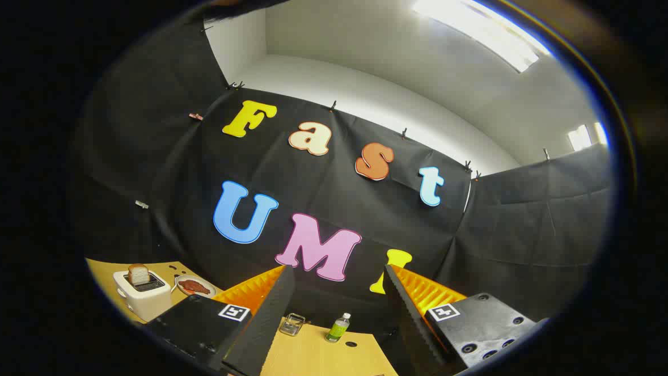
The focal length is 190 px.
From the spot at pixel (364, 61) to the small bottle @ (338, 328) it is 259.9 centimeters.
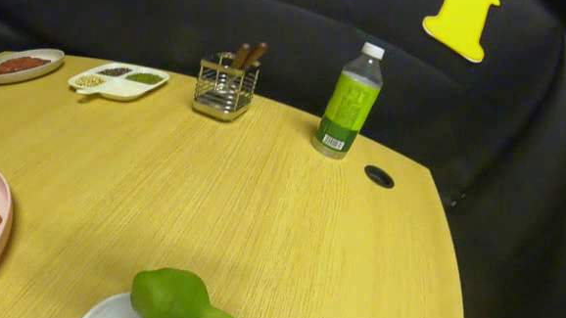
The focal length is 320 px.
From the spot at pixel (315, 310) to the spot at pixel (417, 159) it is 59.3 centimeters.
